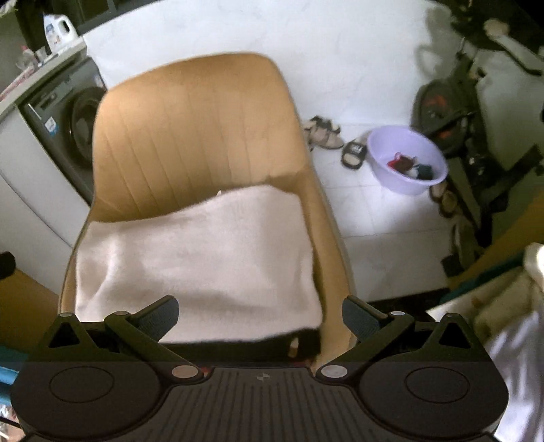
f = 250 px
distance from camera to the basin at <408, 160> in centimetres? Roughly 124.9 cm
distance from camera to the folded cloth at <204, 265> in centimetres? Roughly 37.5 cm
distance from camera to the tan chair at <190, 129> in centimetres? Roughly 44.2 cm
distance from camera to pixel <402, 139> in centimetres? Roughly 126.1 cm
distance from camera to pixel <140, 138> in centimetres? Roughly 44.8 cm
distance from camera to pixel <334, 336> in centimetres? Roughly 36.3 cm
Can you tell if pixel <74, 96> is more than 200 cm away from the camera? No
